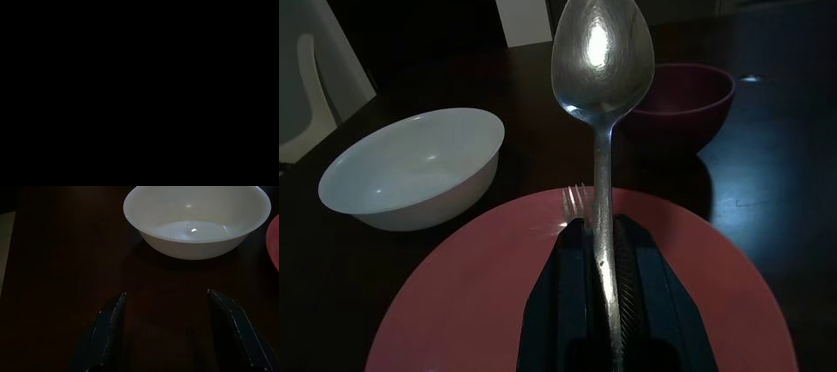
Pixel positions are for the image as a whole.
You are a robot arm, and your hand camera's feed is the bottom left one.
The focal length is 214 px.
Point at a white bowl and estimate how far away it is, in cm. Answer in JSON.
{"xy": [197, 211], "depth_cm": 27.9}
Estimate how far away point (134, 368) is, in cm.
16.5
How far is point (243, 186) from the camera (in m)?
0.24
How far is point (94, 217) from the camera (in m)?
0.32
